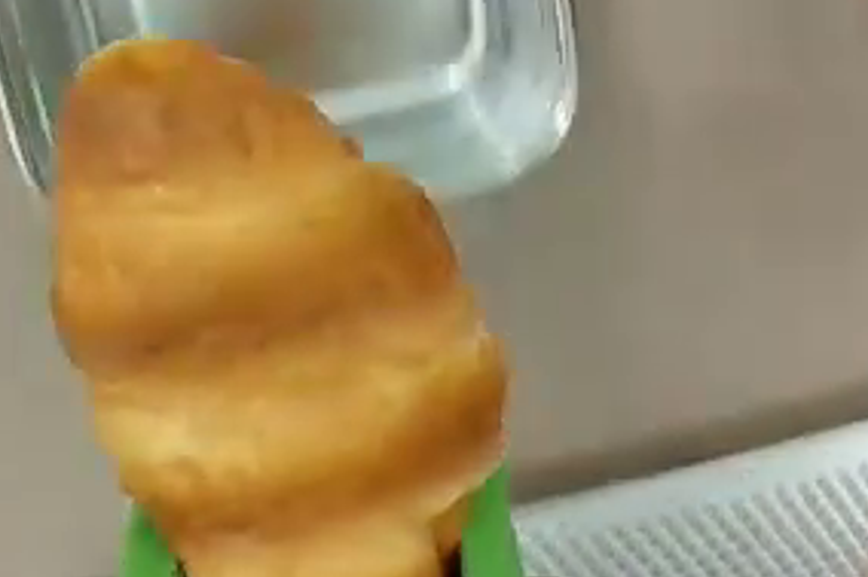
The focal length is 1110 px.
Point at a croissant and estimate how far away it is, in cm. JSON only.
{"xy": [270, 325], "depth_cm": 10.9}
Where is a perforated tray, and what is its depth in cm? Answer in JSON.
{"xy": [793, 544], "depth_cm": 35.2}
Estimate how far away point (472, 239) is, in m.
0.31
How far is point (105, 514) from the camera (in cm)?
33.5
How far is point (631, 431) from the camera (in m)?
0.33
